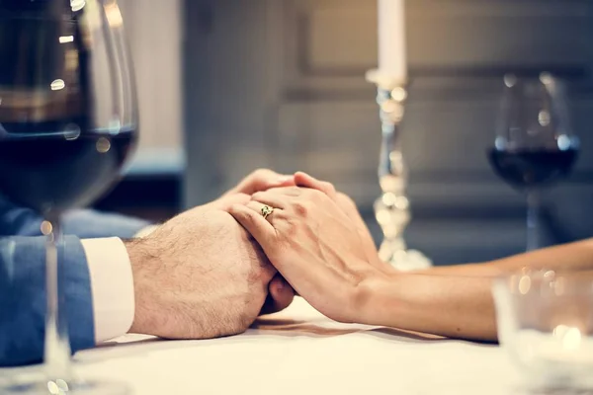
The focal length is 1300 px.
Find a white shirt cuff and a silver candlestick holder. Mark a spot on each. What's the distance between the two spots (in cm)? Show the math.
White shirt cuff: pixel (110, 286), depth ≈ 93.9 cm
Silver candlestick holder: pixel (392, 177), depth ≈ 123.6 cm
Difference across the image ≈ 24.1 cm
Depth difference = 123.6 - 93.9 = 29.7 cm
Straight-line distance = sqrt(difference across the image^2 + depth difference^2) = sqrt(24.1^2 + 29.7^2) = 38.2 cm
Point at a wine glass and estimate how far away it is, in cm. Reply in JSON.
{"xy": [534, 140], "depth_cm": 132.7}
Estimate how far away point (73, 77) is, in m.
0.708
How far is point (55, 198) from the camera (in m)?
0.731
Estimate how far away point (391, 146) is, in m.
1.243
